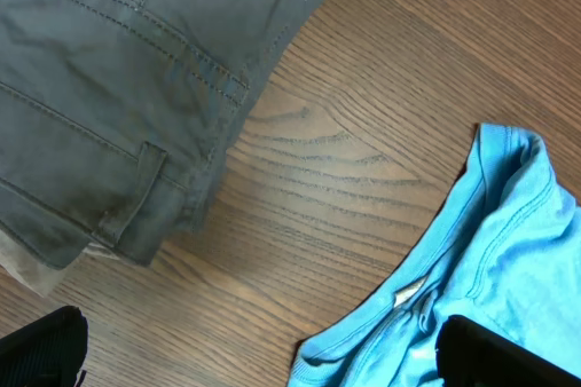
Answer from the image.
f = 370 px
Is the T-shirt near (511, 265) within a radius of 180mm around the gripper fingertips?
no
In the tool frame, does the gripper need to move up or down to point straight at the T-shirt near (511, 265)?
down
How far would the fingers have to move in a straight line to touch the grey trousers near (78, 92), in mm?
124
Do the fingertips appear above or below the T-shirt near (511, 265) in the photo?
below
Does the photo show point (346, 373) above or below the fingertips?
below
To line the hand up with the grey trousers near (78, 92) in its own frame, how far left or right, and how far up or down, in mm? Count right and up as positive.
(-77, 43)
